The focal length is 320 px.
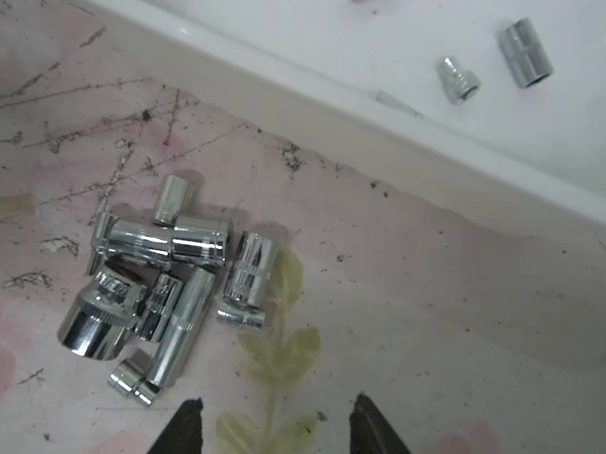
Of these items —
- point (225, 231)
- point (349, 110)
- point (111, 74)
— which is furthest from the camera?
point (111, 74)

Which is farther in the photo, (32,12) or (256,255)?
(32,12)

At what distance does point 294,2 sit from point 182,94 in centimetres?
6.9

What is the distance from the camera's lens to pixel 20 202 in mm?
136

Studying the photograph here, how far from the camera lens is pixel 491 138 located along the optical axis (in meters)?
0.16

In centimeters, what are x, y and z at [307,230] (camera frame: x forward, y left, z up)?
(14.6, -0.1, -0.1)

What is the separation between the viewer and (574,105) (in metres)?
0.16

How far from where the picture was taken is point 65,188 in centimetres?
13.9

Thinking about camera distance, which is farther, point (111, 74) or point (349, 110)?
point (111, 74)

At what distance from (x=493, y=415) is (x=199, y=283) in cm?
13.3

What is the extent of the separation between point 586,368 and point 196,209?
180 mm

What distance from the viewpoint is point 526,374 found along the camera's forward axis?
0.14 m

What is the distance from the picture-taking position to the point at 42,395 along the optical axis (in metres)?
0.12

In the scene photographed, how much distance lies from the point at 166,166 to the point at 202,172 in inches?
0.68

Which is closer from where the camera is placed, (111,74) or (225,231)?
(225,231)

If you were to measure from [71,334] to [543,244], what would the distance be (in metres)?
0.20

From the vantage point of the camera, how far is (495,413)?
14.1cm

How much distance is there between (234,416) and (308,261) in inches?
2.70

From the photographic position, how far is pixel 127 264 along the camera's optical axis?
12.7 centimetres

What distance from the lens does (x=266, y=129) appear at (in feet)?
0.48

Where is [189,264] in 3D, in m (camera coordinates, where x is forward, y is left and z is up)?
(0.135, 0.050, -0.015)

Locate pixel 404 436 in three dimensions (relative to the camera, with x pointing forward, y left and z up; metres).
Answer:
(0.136, -0.041, -0.081)

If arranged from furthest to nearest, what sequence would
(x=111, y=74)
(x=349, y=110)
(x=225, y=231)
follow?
(x=111, y=74) > (x=225, y=231) > (x=349, y=110)
